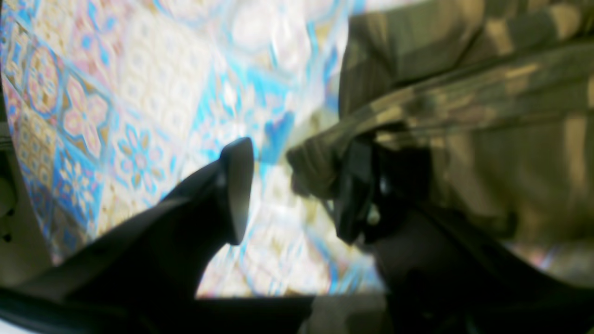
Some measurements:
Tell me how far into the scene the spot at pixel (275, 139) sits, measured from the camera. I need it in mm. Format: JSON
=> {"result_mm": 176}
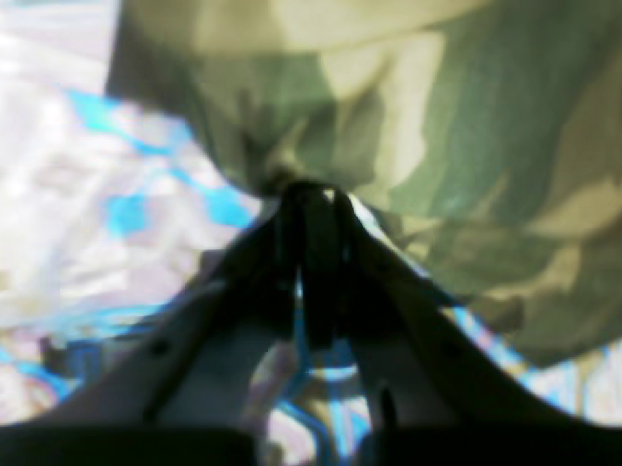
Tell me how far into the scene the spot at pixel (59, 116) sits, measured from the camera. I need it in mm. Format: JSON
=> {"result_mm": 113}
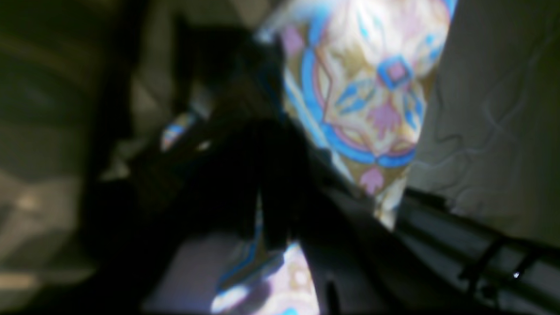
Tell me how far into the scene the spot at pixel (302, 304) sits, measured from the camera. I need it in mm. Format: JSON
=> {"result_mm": 142}
